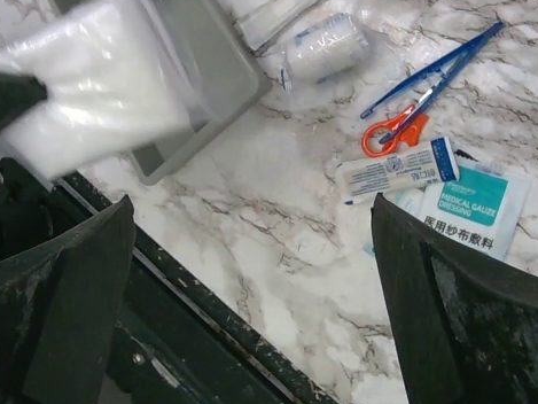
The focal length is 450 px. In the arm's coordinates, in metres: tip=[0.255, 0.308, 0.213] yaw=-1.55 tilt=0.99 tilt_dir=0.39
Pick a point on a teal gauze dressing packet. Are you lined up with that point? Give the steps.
Teal gauze dressing packet: pixel (475, 210)
Spot straight below the gripper: (390, 186)
Gap right in the image ≈ 0.054 m
Gap up in the image ≈ -0.016 m
Image right, in the arm's axes = (cos(yaw), sin(yaw)) = (cos(-1.55), sin(-1.55)) = (0.021, -1.000)
Image up, in the arm's axes = (-sin(yaw), cos(yaw)) = (1.000, 0.021)
Move = gap right * image right + gap up * image up = 0.054 * (0.021, -1.000) + (-0.016) * (1.000, 0.021) = (-0.015, -0.054) m
Goal = tip + move = (0.255, 0.308) + (-0.015, -0.054) = (0.240, 0.254) m
Distance to move = sqrt((-0.015)^2 + (-0.054)^2) = 0.056 m
Lined up (within 0.02 m)? 0.056 >= 0.02, so no
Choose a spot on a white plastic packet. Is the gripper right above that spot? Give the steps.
White plastic packet: pixel (108, 61)
Spot straight below the gripper: (390, 186)
Gap right in the image ≈ -0.086 m
Gap up in the image ≈ 0.063 m
Image right, in the arm's axes = (cos(yaw), sin(yaw)) = (cos(-1.55), sin(-1.55)) = (0.021, -1.000)
Image up, in the arm's axes = (-sin(yaw), cos(yaw)) = (1.000, 0.021)
Move = gap right * image right + gap up * image up = -0.086 * (0.021, -1.000) + 0.063 * (1.000, 0.021) = (0.061, 0.087) m
Goal = tip + move = (0.255, 0.308) + (0.061, 0.087) = (0.316, 0.395) m
Distance to move = sqrt(0.061^2 + 0.087^2) = 0.106 m
Lined up (within 0.02 m)? 0.106 >= 0.02, so no
